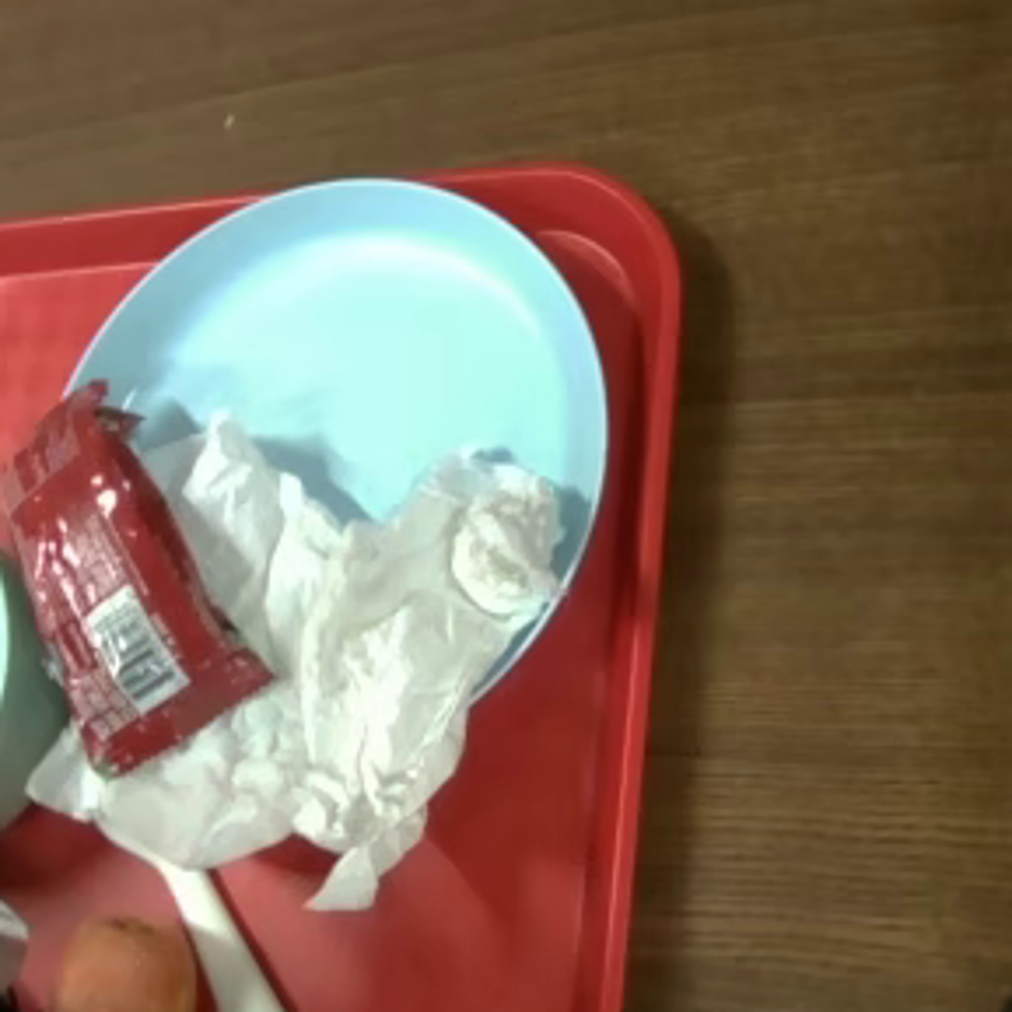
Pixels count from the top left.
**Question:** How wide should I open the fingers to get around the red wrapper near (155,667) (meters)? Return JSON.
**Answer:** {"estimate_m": 0.046}

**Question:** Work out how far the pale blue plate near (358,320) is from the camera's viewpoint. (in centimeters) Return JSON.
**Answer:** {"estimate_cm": 35.8}

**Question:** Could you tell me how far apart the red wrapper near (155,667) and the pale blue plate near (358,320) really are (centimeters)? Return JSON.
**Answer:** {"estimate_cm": 12.8}

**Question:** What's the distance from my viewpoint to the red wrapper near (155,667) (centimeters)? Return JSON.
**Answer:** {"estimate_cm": 31.0}

